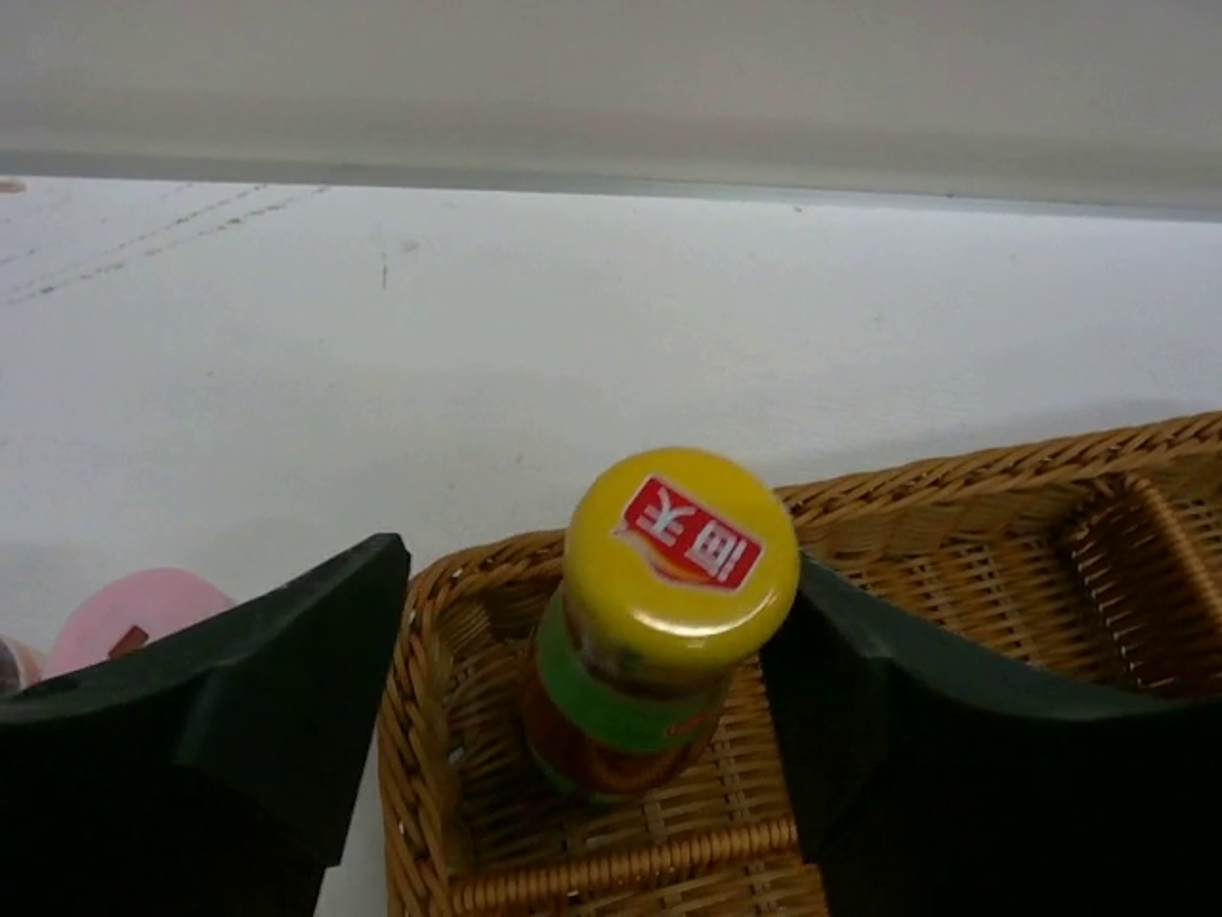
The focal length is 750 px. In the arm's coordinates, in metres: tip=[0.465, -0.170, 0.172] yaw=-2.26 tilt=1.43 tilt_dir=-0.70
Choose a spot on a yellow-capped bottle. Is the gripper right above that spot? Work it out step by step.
Yellow-capped bottle: pixel (680, 545)
Going straight down, the gripper lands at: (569, 722)
Offset right in the image ≈ 0.015 m
Offset up in the image ≈ -0.019 m, ignoring height (the point only appears above the landing spot because of the viewpoint)
Image right, in the arm's axes = (cos(yaw), sin(yaw)) = (cos(-2.26), sin(-2.26)) = (-0.636, -0.772)
Image up, in the arm's axes = (-sin(yaw), cos(yaw)) = (0.772, -0.636)
Move = offset right × image right + offset up × image up = 0.015 × (-0.636, -0.772) + (-0.019) × (0.772, -0.636) = (-0.024, 0.001) m
Target = tip + move = (0.465, -0.170) + (-0.024, 0.001) = (0.441, -0.169) m
Distance to move = √((-0.024)² + 0.001²) = 0.024 m
Lined up (within 0.02 m)? 0.024 ≥ 0.02, so no
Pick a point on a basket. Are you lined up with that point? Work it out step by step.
Basket: pixel (1062, 553)
Going straight down, the gripper lands at: (569, 722)
Offset right in the image ≈ 0.199 m
Offset up in the image ≈ 0.063 m
Image right, in the arm's axes = (cos(yaw), sin(yaw)) = (cos(-2.26), sin(-2.26)) = (-0.636, -0.772)
Image up, in the arm's axes = (-sin(yaw), cos(yaw)) = (0.772, -0.636)
Move = offset right × image right + offset up × image up = 0.199 × (-0.636, -0.772) + 0.063 × (0.772, -0.636) = (-0.078, -0.194) m
Target = tip + move = (0.465, -0.170) + (-0.078, -0.194) = (0.387, -0.364) m
Distance to move = √((-0.078)² + (-0.194)²) = 0.209 m
Lined up (within 0.02 m)? 0.209 ≥ 0.02, so no
